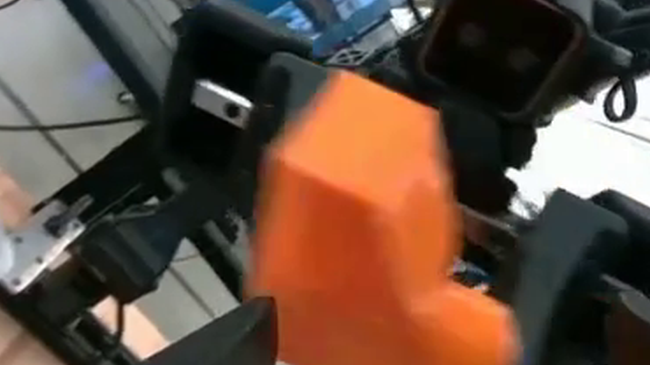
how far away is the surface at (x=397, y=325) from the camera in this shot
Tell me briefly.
Around 10.9 cm.
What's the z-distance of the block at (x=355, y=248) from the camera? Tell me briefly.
Looks like 10.0 cm.
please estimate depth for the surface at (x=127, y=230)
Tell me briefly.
I'd estimate 58.5 cm.
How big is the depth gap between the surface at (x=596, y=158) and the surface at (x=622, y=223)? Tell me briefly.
The surface at (x=596, y=158) is farther by 375.3 cm.
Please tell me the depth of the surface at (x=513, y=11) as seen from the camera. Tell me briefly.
17.5 cm, roughly.
